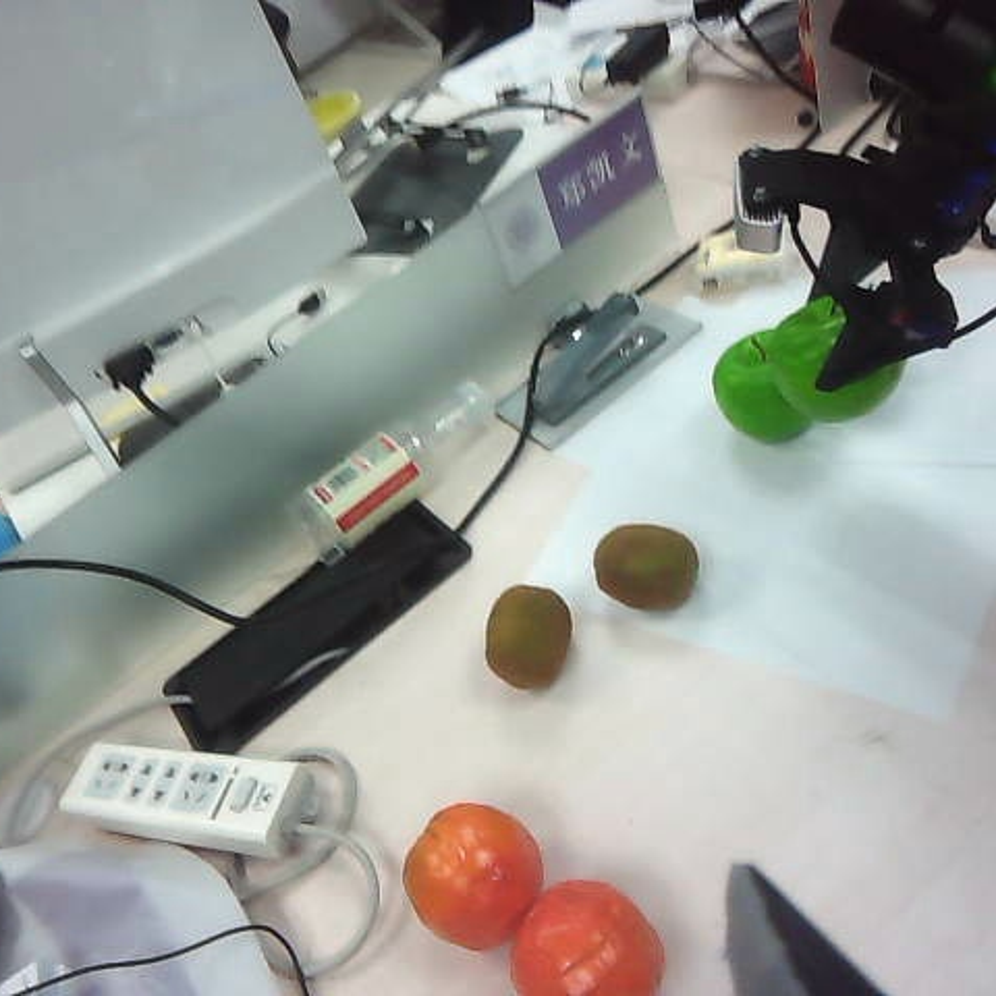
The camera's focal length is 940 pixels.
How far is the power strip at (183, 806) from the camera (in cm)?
63.4
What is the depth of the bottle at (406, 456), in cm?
82.5
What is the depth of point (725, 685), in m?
0.60
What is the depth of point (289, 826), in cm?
61.8
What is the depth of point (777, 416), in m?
0.69
